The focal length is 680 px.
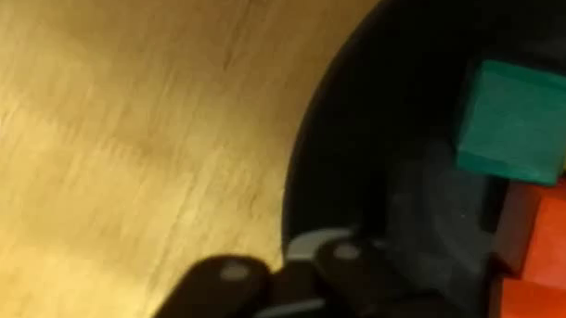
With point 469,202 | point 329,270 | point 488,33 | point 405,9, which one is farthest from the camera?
point 469,202

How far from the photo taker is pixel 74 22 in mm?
233

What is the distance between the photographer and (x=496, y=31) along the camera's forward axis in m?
0.200

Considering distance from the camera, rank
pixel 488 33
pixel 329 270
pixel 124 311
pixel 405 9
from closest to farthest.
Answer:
pixel 329 270 → pixel 405 9 → pixel 488 33 → pixel 124 311

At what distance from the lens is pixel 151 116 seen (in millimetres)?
238

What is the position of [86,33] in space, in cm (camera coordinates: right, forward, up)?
(-6.2, 23.4, 4.0)

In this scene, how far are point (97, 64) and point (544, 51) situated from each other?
0.145 metres

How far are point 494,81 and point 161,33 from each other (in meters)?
0.109

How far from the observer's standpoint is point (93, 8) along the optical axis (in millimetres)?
231

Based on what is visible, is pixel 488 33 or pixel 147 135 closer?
pixel 488 33

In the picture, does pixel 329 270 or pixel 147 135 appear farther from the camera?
pixel 147 135

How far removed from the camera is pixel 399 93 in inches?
7.78

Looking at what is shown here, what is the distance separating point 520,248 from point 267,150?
9.0 cm

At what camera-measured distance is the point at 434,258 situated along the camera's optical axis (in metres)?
0.228

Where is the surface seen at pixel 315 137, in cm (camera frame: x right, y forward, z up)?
(0.8, 16.9, 0.5)

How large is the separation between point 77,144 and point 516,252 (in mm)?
150

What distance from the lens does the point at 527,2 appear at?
193 millimetres

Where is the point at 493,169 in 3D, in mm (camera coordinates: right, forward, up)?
(61, 193, -3)

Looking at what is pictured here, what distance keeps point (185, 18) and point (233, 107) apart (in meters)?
0.032

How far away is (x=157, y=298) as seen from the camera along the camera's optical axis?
0.843 ft

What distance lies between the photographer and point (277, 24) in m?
0.223

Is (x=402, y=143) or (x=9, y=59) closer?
(x=402, y=143)

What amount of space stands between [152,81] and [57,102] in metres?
0.033
